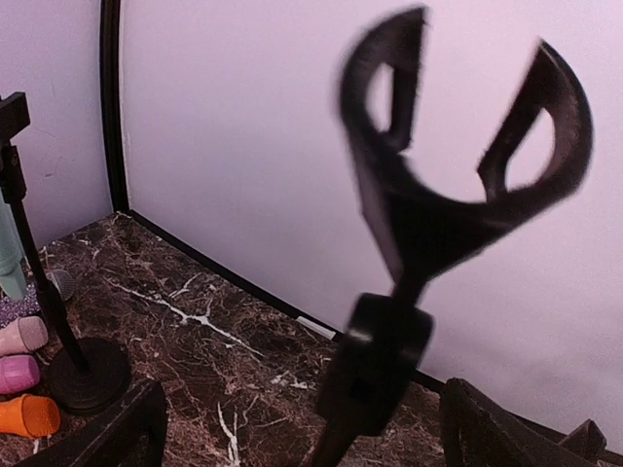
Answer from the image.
The horizontal and vertical correction to target the pink microphone at pixel <26, 369> is 31.4 centimeters left and 16.6 centimeters down.
Lining my fingers up with the stand at pixel <90, 370> takes a sideways move of 24.8 centimeters left.
